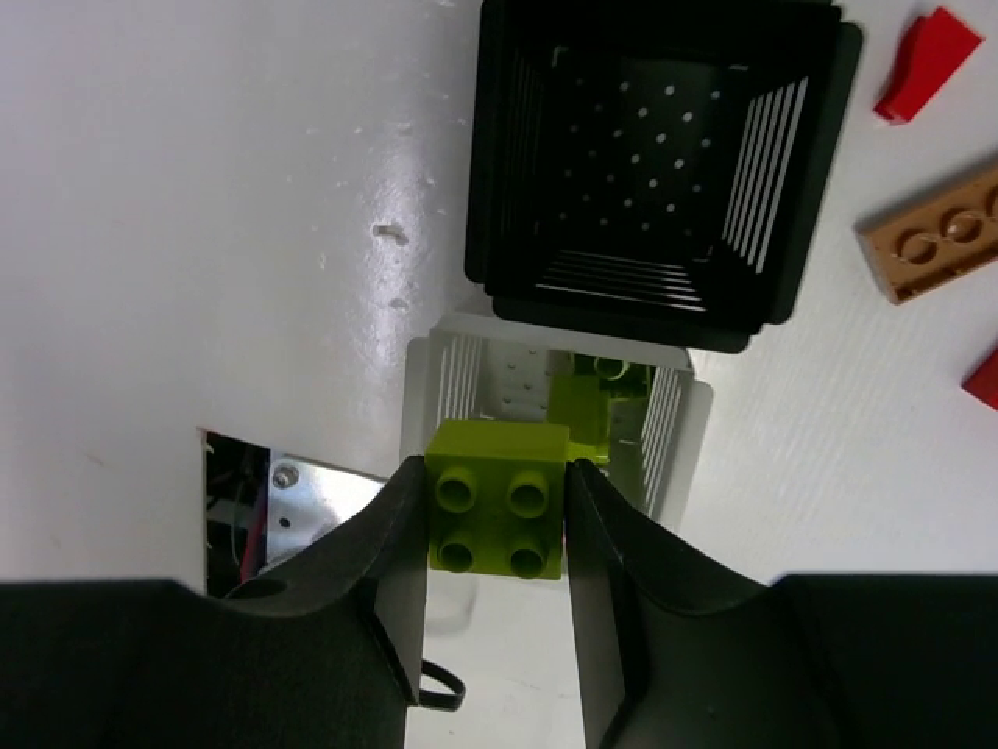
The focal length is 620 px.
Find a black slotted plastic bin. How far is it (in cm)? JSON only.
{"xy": [657, 139], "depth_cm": 24.2}
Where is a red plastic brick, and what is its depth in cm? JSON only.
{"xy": [937, 42], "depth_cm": 20.4}
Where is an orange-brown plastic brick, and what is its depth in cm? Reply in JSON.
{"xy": [944, 237], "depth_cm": 22.9}
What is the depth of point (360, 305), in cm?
28.0
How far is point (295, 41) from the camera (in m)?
0.245
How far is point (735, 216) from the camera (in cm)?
21.3
